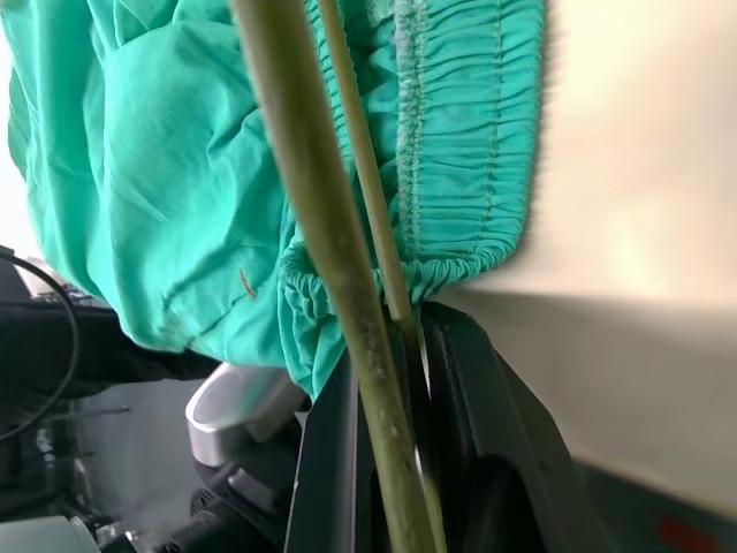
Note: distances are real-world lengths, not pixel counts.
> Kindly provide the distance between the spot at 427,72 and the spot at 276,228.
Roughly 58 millimetres
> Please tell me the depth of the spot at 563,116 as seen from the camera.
Roughly 84 millimetres
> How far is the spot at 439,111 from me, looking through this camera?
Roughly 88 millimetres
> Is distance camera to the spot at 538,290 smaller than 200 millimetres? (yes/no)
Yes
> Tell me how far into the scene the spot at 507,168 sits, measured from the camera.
Roughly 87 millimetres
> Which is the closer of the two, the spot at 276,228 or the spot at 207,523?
The spot at 276,228
